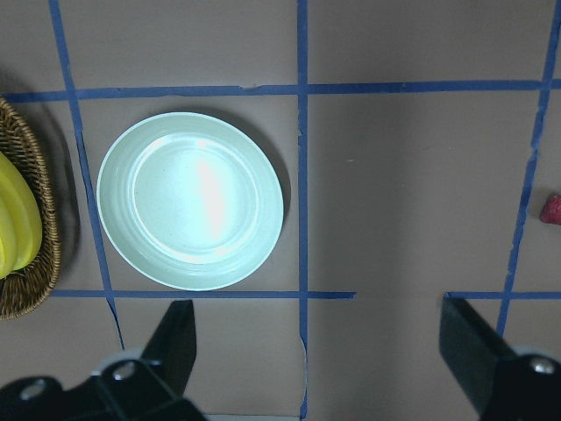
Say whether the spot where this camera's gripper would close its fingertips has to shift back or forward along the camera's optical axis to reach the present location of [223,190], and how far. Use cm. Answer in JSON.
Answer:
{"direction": "forward", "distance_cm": 28.2}

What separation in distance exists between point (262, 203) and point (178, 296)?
164 mm

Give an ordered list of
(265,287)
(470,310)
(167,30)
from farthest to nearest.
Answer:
1. (265,287)
2. (167,30)
3. (470,310)

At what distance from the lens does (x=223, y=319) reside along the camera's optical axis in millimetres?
505

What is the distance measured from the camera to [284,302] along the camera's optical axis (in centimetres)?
49.3

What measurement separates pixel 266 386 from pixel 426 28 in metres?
0.46

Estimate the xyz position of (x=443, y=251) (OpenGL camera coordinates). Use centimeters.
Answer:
(17.6, -4.7, -46.2)

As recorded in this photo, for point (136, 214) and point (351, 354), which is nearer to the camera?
point (136, 214)

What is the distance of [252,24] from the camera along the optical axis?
392 millimetres

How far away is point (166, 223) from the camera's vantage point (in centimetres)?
45.7

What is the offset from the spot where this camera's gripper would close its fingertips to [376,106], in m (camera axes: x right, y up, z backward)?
(0.078, 0.142, -0.253)

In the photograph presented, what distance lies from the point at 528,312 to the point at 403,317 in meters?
0.15

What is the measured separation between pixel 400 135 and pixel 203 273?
26.1 cm

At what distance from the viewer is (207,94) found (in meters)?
0.41

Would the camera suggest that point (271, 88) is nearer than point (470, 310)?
No

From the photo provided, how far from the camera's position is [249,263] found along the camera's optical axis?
1.488 feet

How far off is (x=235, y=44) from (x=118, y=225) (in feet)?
0.75

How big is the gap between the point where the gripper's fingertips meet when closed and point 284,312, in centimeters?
35.0

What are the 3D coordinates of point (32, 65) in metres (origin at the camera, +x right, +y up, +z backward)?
(-0.258, 0.146, -0.413)

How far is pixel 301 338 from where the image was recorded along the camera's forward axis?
509 mm

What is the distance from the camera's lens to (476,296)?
480 mm

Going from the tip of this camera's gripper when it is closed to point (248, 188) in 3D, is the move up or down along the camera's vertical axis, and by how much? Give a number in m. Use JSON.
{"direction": "up", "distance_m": 0.061}

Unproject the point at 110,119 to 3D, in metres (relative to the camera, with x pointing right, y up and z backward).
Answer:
(-0.185, 0.094, -0.428)

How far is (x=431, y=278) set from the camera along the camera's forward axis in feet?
1.55

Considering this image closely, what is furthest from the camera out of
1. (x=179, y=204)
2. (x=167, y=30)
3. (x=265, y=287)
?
(x=265, y=287)

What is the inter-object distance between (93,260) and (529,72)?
51.1cm

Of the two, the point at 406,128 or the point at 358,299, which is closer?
the point at 406,128
